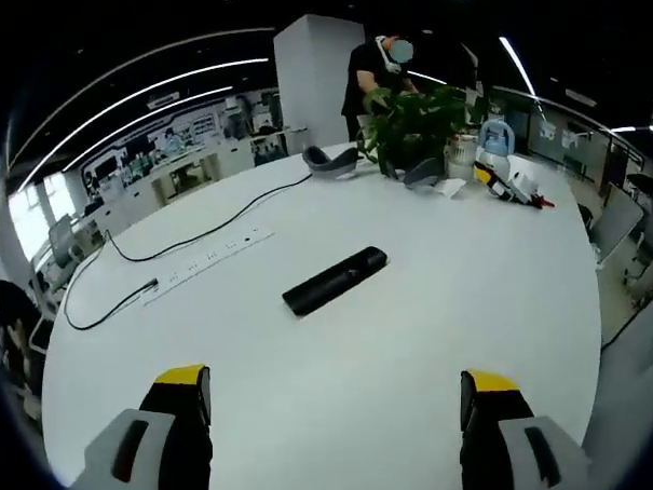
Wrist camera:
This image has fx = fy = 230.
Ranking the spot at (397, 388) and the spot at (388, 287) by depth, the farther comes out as the spot at (388, 287).
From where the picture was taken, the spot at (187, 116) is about 3180 mm away.
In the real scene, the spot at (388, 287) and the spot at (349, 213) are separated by 210 mm, point to point.
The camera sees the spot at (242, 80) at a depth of 3436 mm.
